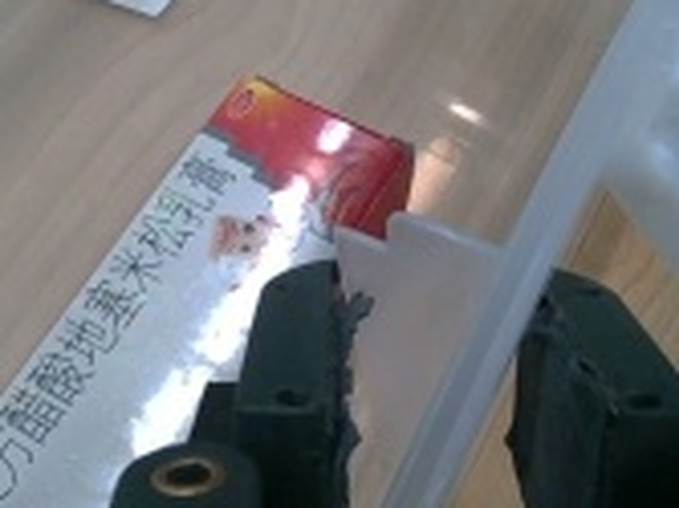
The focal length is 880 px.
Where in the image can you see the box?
(437, 323)

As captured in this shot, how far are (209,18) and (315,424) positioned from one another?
0.579 ft

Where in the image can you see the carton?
[132,351]

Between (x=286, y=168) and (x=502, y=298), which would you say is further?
(x=286, y=168)

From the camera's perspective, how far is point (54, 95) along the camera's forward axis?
223 millimetres

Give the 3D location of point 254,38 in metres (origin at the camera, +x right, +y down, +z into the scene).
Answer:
(-0.022, -0.055, 0.228)

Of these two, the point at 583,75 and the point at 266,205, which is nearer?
the point at 266,205

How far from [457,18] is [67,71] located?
0.331 feet

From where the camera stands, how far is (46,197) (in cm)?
20.8

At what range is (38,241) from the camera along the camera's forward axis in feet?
0.662

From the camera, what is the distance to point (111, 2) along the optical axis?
237 millimetres

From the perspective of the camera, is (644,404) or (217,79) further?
(217,79)

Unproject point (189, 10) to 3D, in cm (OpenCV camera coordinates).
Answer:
(-4.0, -6.4, 23.5)

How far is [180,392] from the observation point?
0.156 m

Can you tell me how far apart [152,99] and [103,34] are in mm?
27

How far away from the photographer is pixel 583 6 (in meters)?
0.230

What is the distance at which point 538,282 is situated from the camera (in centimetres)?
8.9

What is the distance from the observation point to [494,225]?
0.199 m
